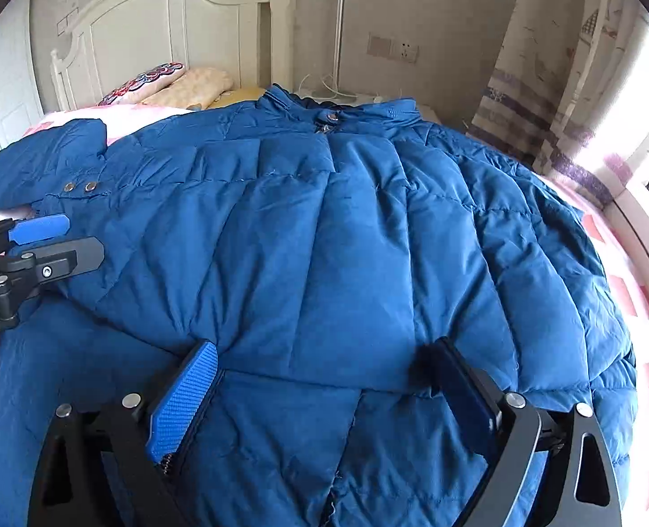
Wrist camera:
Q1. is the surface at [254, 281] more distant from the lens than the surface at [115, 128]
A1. No.

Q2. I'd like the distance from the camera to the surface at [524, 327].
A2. 10.8 cm.

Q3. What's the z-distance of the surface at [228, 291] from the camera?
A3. 11.6 cm.

